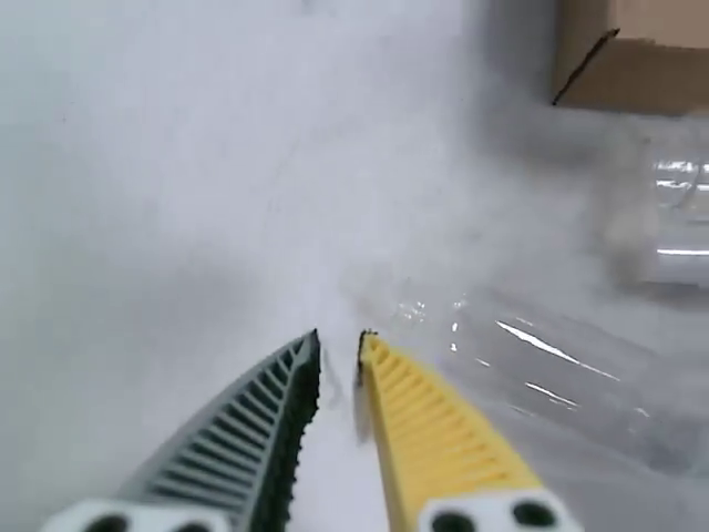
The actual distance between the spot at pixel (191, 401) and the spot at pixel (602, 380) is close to 16.0 cm.
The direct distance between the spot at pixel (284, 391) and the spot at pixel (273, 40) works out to 16.5 cm.
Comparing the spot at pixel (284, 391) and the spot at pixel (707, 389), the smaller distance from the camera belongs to the spot at pixel (284, 391).
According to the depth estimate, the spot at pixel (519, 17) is 21.0 cm from the camera.
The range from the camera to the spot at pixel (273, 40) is 21.4 cm.
